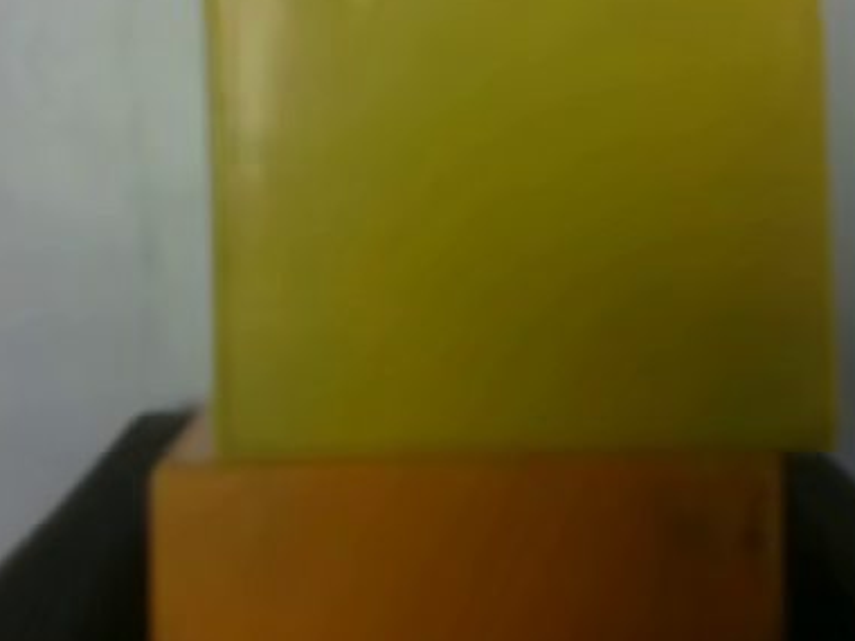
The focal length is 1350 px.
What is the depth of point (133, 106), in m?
0.121
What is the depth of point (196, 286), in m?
0.121
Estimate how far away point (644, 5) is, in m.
0.093
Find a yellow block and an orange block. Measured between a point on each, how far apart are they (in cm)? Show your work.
Yellow block: at (520, 140), depth ~ 9.3 cm
Orange block: at (464, 567), depth ~ 9.0 cm
Gap in the image plane ~ 2.9 cm
Depth gap = 9.3 - 9.0 = 0.3 cm
Total distance = sqrt(gap in the image plane**2 + depth gap**2) = sqrt(2.9**2 + 0.3**2) = 2.9 cm
